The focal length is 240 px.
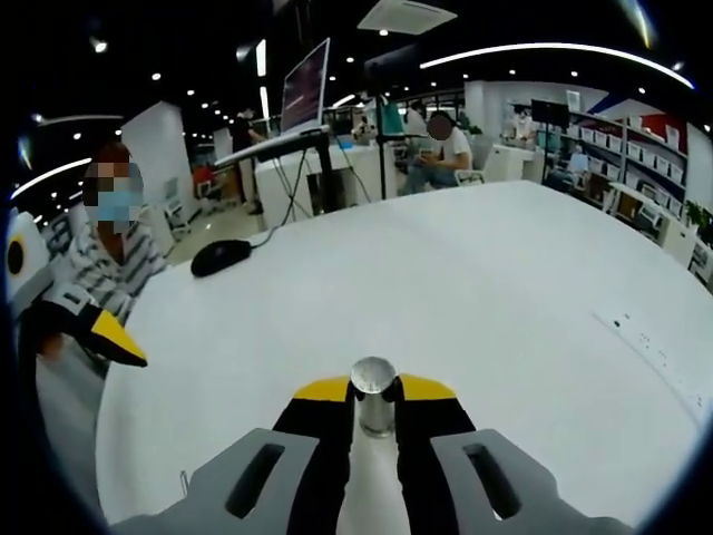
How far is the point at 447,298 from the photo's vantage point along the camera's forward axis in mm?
226

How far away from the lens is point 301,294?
0.251m

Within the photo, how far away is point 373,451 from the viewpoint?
0.113m

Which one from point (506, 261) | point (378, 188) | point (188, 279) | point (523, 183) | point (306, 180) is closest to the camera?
point (506, 261)

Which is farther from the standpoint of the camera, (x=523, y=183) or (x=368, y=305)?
(x=523, y=183)

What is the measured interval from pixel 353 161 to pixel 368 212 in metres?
1.542

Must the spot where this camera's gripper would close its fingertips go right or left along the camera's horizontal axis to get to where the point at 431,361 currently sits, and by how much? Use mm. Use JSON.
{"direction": "right", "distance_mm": 45}

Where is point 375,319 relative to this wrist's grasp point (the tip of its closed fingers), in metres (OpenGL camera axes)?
(0.003, 0.019, -0.086)

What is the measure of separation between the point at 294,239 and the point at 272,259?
2.51 inches

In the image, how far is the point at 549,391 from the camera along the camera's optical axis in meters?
0.121

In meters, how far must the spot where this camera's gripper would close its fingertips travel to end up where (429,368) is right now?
0.057

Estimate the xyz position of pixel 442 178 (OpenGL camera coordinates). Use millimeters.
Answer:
(656, 818, -1884)

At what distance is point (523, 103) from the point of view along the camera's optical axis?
3.203m

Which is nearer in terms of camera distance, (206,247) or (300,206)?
(206,247)

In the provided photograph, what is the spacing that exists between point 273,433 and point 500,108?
6006 mm

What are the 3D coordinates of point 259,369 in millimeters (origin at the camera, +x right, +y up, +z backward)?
(-90, -80, -169)

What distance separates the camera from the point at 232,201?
376.8 cm

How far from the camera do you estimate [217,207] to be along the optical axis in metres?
3.769

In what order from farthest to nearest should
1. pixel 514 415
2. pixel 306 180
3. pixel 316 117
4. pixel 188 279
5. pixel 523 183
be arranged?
pixel 306 180
pixel 523 183
pixel 316 117
pixel 188 279
pixel 514 415

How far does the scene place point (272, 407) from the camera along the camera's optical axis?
5.55 inches

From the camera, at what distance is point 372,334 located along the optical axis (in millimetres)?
196

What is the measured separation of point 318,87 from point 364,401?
1.893ft

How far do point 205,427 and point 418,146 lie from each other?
2.875 m

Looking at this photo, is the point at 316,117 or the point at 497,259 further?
the point at 316,117

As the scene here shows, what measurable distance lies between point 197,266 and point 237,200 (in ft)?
14.173

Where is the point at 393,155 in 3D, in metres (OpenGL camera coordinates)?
(0.227, 1.020, -1.877)

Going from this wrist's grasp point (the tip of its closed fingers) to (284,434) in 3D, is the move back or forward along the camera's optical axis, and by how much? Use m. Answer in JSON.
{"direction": "back", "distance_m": 0.071}
